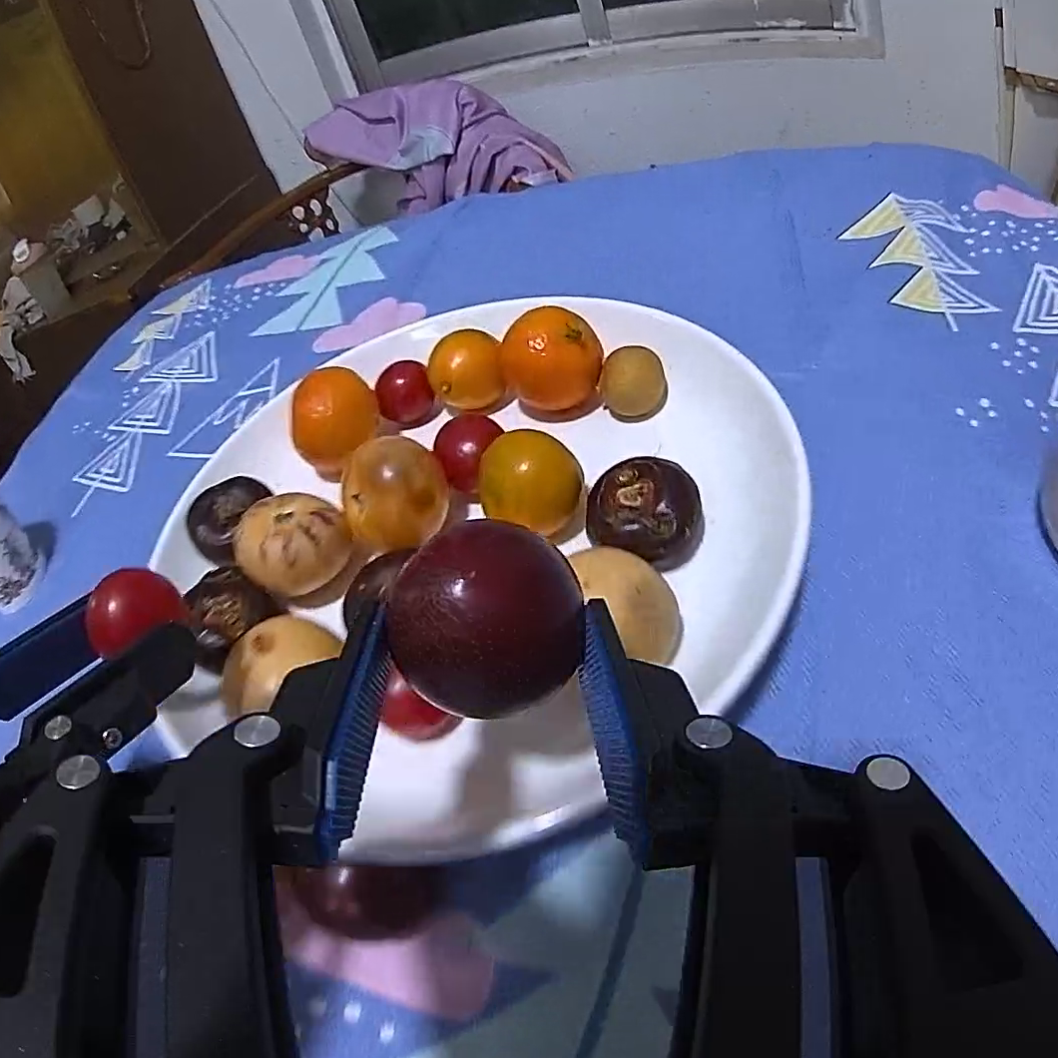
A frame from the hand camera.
The speckled fruit seen at (484, 607) is approximately 3.6 cm in width.
